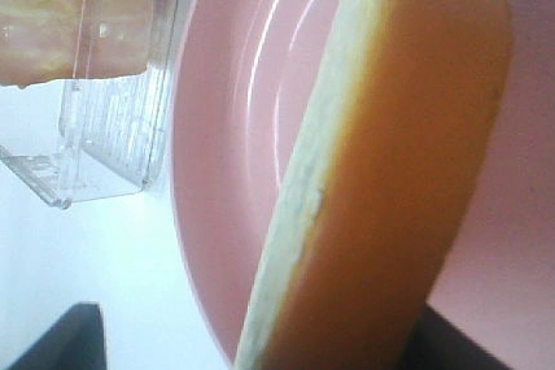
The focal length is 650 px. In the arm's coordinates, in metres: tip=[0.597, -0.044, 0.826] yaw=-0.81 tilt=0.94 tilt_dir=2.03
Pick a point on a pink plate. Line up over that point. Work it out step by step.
Pink plate: at (540, 282)
Spot straight below the gripper: (497, 262)
Error right in the image ≈ 0.012 m
Error up in the image ≈ -0.003 m
Image right, in the arm's axes = (cos(yaw), sin(yaw)) = (cos(-0.81), sin(-0.81)) = (0.689, -0.724)
Image up, in the arm's axes = (-sin(yaw), cos(yaw)) = (0.724, 0.689)
Move = error right * image right + error up * image up = 0.012 * (0.689, -0.724) + (-0.003) * (0.724, 0.689) = (0.006, -0.011) m
New position = tip + move = (0.597, -0.044) + (0.006, -0.011) = (0.603, -0.055) m
Length of the move = sqrt(0.006^2 + (-0.011)^2) = 0.013 m
Lined up to begin with (within 0.02 m)? 0.013 < 0.02, so yes
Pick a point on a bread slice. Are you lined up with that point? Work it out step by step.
Bread slice: at (389, 151)
Spot straight below the gripper: (497, 262)
Error right in the image ≈ 0.035 m, ignoring height (the point only appears left of the landing spot because of the viewpoint)
Error up in the image ≈ 0.038 m
Image right, in the arm's axes = (cos(yaw), sin(yaw)) = (cos(-0.81), sin(-0.81)) = (0.689, -0.724)
Image up, in the arm's axes = (-sin(yaw), cos(yaw)) = (0.724, 0.689)
Move = error right * image right + error up * image up = 0.035 * (0.689, -0.724) + 0.038 * (0.724, 0.689) = (0.052, 0.001) m
New position = tip + move = (0.597, -0.044) + (0.052, 0.001) = (0.649, -0.043) m
Length of the move = sqrt(0.052^2 + 0.001^2) = 0.052 m
Lined up (within 0.02 m)? 0.052 >= 0.02, so no
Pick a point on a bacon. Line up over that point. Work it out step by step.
Bacon: at (33, 40)
Spot straight below the gripper: (497, 262)
Error right in the image ≈ -0.177 m
Error up in the image ≈ 0.066 m
Image right, in the arm's axes = (cos(yaw), sin(yaw)) = (cos(-0.81), sin(-0.81)) = (0.689, -0.724)
Image up, in the arm's axes = (-sin(yaw), cos(yaw)) = (0.724, 0.689)
Move = error right * image right + error up * image up = -0.177 * (0.689, -0.724) + 0.066 * (0.724, 0.689) = (-0.074, 0.174) m
New position = tip + move = (0.597, -0.044) + (-0.074, 0.174) = (0.523, 0.130) m
Length of the move = sqrt((-0.074)^2 + 0.174^2) = 0.189 m
Lined up to begin with (within 0.02 m)? 0.189 >= 0.02, so no
